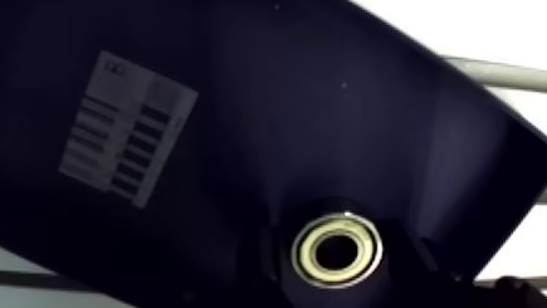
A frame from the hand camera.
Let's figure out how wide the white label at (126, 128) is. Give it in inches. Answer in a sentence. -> The real width of the white label at (126, 128) is roughly 1.4 in.
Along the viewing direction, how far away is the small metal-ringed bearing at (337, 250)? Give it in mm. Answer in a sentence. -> The depth of the small metal-ringed bearing at (337, 250) is 181 mm.
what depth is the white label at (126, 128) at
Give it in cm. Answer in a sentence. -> The white label at (126, 128) is at a depth of 16.2 cm.
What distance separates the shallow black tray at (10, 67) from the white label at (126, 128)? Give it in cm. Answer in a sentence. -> The estimated distance from the white label at (126, 128) to the shallow black tray at (10, 67) is 4.8 cm.
